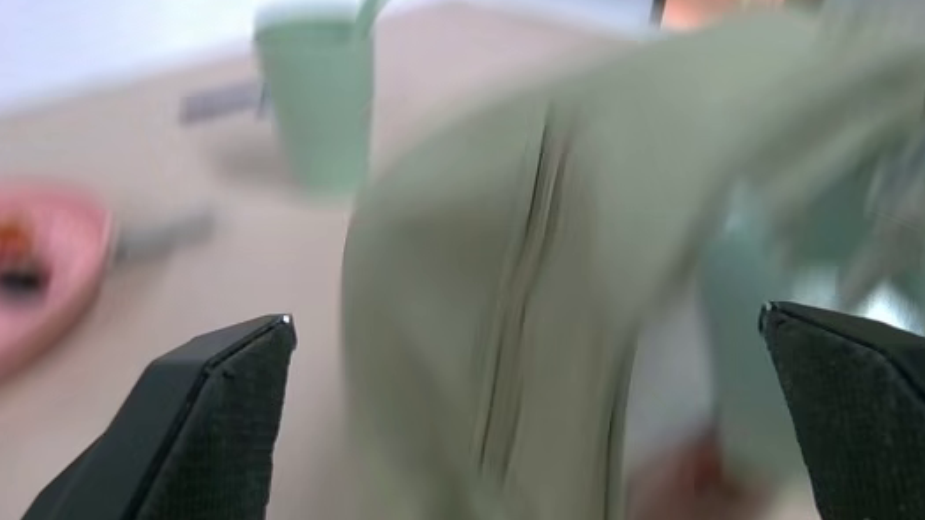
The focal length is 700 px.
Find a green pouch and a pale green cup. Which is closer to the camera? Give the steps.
Green pouch: at (513, 448), depth ~ 16.1 cm
Pale green cup: at (318, 122), depth ~ 41.1 cm
Comparison: 16.1 < 41.1
Closer: green pouch
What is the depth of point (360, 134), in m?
0.430
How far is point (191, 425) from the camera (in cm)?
6.9
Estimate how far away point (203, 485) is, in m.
0.071
